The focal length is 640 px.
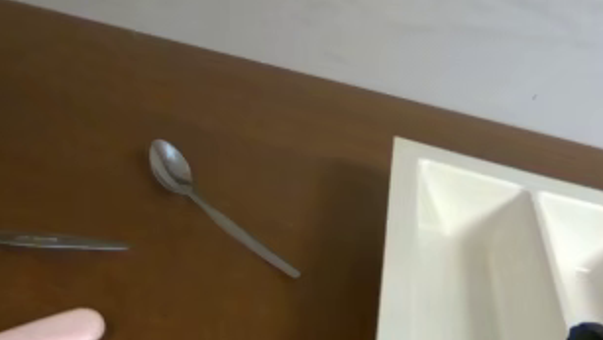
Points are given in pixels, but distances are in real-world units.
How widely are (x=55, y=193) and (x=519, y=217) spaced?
0.292 meters

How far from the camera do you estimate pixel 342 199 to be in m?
0.454

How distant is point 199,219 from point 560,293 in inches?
8.28

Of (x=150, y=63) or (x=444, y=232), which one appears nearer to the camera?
(x=444, y=232)

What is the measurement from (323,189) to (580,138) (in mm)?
282

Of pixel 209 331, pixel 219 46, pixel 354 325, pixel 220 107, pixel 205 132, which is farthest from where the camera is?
pixel 219 46

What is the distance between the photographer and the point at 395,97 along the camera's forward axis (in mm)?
619

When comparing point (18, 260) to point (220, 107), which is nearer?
point (18, 260)

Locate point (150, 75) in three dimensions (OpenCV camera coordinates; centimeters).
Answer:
(-13.6, -8.5, 56.2)

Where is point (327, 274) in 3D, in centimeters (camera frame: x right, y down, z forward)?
(1.4, 6.1, 38.6)

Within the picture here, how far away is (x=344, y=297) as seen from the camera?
0.371m

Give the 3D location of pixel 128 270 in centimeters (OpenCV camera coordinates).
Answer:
(-9.7, 5.5, 35.3)

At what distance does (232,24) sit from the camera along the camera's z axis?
0.616 meters

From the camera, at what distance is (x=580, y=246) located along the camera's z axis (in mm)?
426

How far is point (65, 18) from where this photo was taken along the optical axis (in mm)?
634

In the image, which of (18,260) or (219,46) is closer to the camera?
(18,260)

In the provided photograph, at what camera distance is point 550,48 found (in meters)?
0.565

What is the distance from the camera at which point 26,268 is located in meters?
0.338

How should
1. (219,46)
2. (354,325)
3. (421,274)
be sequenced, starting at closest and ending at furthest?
(354,325)
(421,274)
(219,46)

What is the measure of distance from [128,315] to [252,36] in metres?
0.359

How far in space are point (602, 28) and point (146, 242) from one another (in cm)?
42.0

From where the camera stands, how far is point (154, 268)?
35.9 centimetres

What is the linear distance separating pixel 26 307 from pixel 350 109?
34.4 centimetres
